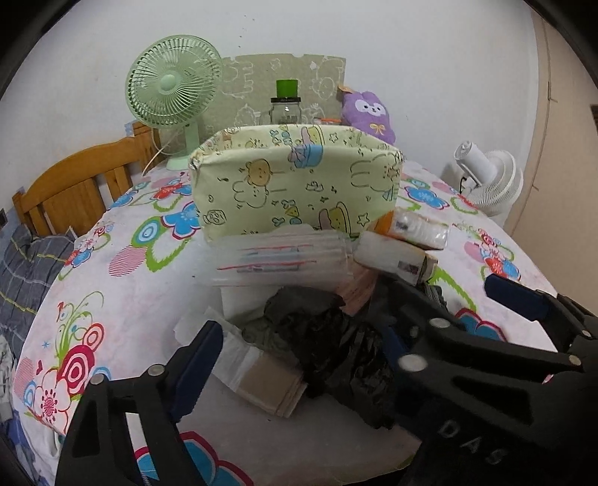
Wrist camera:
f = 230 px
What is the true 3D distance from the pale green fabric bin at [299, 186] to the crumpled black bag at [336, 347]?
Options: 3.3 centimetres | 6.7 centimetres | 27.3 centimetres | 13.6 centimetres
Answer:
13.6 centimetres
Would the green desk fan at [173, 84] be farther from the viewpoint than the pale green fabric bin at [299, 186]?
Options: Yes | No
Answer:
Yes
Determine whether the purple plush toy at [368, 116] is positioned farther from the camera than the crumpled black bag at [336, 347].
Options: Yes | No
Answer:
Yes
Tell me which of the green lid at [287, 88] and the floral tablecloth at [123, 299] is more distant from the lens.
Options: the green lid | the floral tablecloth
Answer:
the green lid
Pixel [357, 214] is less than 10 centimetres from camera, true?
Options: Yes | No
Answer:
No
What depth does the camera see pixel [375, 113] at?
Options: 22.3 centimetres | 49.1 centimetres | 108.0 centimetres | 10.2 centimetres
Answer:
49.1 centimetres
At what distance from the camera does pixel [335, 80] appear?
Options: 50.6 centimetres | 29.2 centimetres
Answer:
50.6 centimetres
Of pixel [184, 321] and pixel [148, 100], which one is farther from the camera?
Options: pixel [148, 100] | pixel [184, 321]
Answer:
pixel [148, 100]
